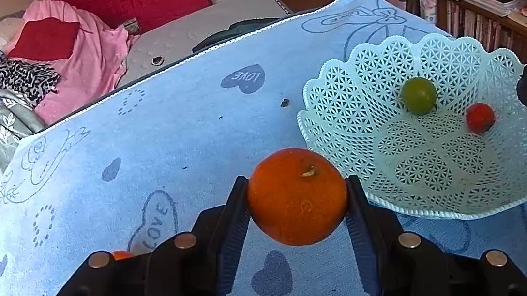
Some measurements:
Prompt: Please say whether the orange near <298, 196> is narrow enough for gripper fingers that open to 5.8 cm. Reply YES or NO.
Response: YES

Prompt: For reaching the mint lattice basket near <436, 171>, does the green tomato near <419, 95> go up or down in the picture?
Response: Down

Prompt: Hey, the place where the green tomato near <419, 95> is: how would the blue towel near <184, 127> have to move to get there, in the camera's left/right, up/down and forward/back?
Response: 25.0 cm right, then 3.6 cm up, then 9.3 cm back

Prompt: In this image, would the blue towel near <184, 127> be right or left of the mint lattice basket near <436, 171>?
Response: Left

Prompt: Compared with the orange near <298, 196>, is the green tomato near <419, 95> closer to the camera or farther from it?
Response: Farther

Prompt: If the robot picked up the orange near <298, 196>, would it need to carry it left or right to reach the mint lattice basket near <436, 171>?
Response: Right

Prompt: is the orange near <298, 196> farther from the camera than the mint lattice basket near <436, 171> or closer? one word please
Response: Closer

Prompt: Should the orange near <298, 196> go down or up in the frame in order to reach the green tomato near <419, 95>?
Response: Up

